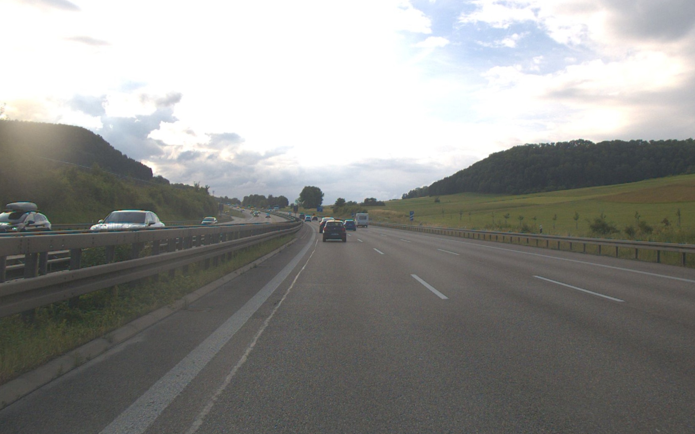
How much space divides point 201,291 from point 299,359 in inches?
253

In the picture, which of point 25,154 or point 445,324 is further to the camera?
point 25,154

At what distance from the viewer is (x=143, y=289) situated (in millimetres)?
11779

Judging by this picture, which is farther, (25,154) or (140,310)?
(25,154)

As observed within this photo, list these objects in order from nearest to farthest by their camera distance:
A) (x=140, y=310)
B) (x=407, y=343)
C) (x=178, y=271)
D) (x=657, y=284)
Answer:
(x=407, y=343), (x=140, y=310), (x=178, y=271), (x=657, y=284)

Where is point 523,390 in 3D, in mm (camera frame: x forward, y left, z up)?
(5980, -1590, -1486)

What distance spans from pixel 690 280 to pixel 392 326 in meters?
11.5

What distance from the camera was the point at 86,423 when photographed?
4956 millimetres

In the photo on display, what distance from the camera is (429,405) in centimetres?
548

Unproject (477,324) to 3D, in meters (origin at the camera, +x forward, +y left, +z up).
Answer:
(9.89, -1.93, -1.52)

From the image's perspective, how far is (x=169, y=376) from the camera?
645 centimetres

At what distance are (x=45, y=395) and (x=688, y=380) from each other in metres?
5.91

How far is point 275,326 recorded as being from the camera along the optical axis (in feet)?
31.4

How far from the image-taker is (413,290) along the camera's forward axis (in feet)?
48.1

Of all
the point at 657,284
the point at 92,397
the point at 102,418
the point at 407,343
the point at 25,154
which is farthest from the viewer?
the point at 25,154

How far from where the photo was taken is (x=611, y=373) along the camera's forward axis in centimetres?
669

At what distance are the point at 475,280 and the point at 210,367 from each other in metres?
11.4

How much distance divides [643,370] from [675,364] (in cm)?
49

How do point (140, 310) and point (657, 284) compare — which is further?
point (657, 284)

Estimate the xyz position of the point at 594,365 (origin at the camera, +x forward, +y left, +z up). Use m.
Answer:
(7.06, -2.64, -1.51)

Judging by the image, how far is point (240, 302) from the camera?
12341 mm

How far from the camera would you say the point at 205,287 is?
1388 cm

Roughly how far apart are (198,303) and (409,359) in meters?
5.66
